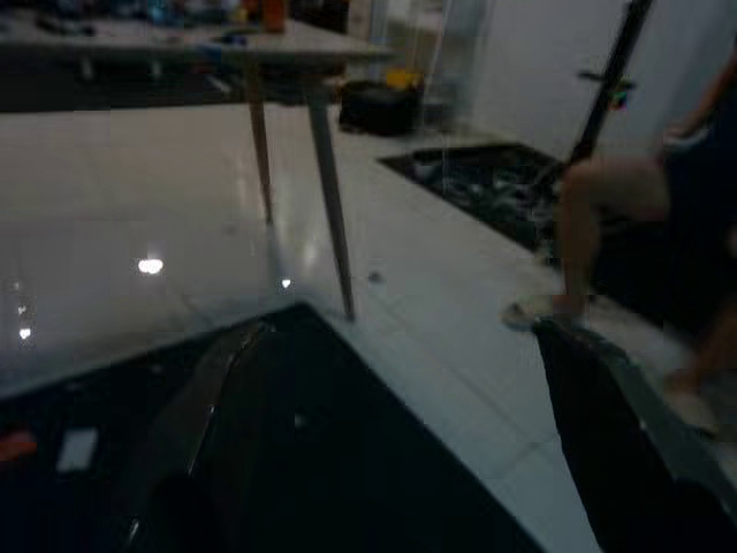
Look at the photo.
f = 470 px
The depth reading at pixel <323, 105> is 37.7 inches.
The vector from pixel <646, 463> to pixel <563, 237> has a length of 48.0 inches.
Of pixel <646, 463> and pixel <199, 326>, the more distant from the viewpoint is pixel <199, 326>.
